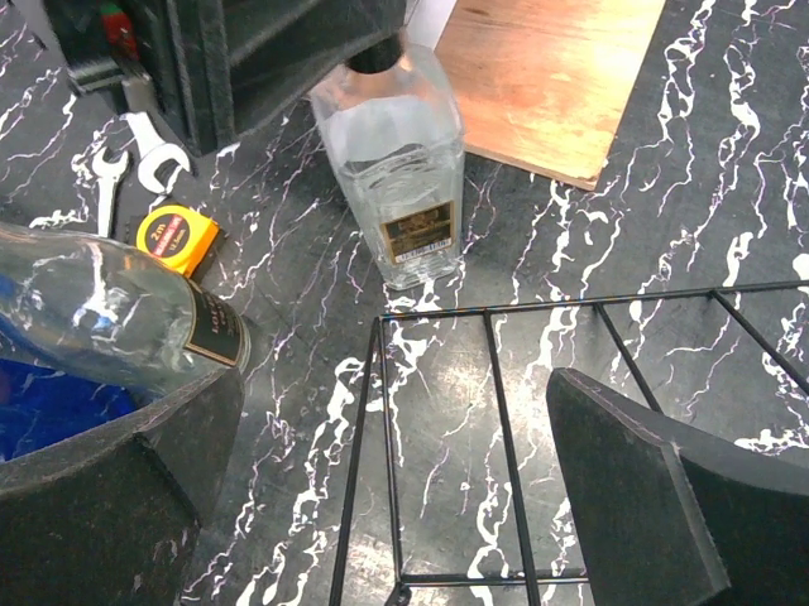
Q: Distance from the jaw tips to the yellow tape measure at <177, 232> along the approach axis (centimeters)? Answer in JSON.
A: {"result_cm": 25.8}
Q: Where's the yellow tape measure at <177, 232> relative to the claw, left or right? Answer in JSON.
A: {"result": "left"}
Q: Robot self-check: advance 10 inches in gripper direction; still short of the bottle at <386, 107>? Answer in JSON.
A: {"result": false}
